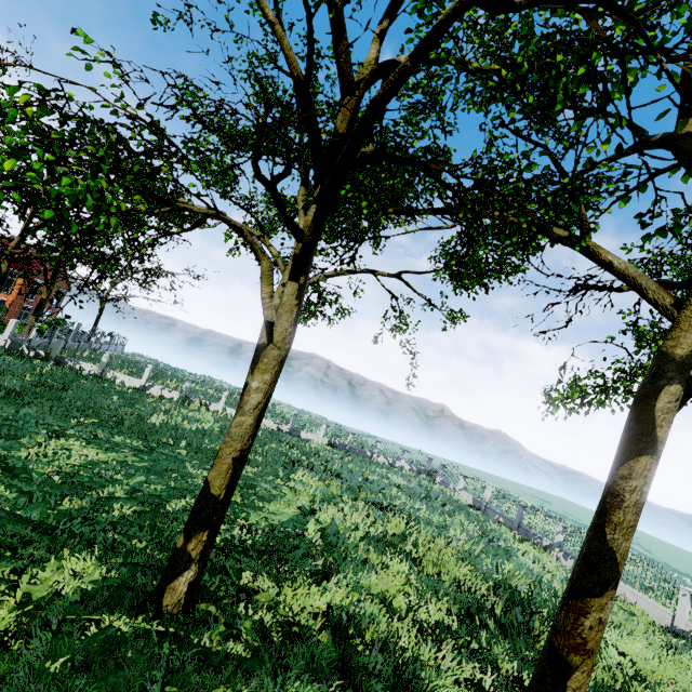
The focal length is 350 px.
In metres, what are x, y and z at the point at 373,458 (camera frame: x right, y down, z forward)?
(2.69, 11.04, 33.81)

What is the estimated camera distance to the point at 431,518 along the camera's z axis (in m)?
20.9

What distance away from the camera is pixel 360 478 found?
24.1m

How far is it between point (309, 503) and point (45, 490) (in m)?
10.0

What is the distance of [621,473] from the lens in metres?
7.51

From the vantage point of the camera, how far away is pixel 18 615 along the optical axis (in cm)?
558

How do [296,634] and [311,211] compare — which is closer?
[296,634]

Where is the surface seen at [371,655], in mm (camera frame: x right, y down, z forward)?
(549, 6697, 7480)

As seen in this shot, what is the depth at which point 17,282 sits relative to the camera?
36844mm

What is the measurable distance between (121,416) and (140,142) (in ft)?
56.0

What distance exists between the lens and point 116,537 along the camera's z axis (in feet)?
28.7

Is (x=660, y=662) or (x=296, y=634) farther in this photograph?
(x=660, y=662)

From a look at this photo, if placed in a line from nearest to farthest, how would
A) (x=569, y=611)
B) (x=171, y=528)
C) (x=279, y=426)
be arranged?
(x=569, y=611) → (x=171, y=528) → (x=279, y=426)

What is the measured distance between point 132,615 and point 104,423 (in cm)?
1311

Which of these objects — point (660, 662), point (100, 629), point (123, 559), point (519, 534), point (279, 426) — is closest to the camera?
point (100, 629)

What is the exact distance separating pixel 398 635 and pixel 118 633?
5.78m

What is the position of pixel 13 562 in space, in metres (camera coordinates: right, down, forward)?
(-6.59, 4.30, 6.86)

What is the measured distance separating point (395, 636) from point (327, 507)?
7754 millimetres

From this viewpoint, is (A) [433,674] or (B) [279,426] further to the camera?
(B) [279,426]

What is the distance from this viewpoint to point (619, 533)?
7.24m

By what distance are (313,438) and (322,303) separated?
501 inches

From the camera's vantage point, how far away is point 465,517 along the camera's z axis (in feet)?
79.6

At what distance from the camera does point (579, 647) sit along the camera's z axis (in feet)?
23.4
